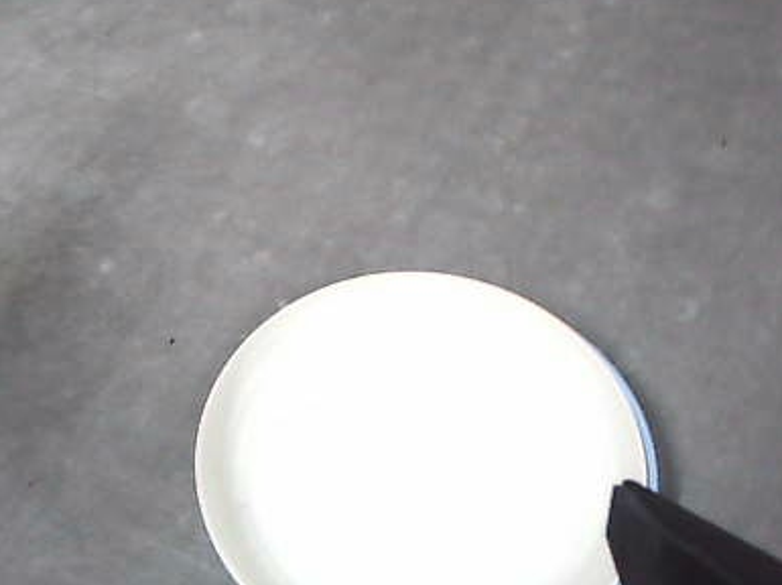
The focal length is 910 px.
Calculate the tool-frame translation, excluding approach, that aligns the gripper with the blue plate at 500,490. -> The in-plane displacement from the gripper axis to the blue plate at 500,490 amounts to 10.7 centimetres right and 17.1 centimetres down.
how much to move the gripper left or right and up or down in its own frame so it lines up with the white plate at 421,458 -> The gripper should go 7.3 centimetres right and 16.7 centimetres down.
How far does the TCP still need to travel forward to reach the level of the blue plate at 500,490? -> Around 26.4 centimetres to go.
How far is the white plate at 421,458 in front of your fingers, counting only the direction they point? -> The white plate at 421,458 is 28.6 centimetres ahead.
